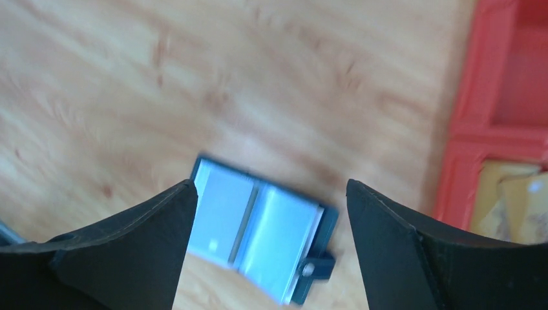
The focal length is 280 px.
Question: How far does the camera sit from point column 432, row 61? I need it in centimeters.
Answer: Roughly 26.1 centimeters from the viewpoint.

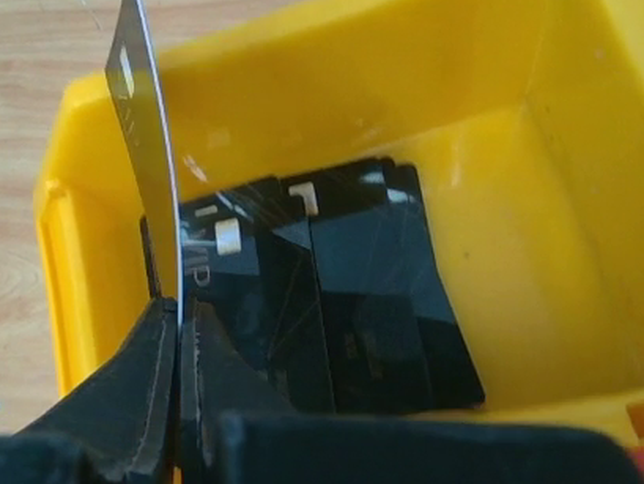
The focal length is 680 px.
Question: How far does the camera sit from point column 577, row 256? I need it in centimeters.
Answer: Roughly 22.5 centimeters from the viewpoint.

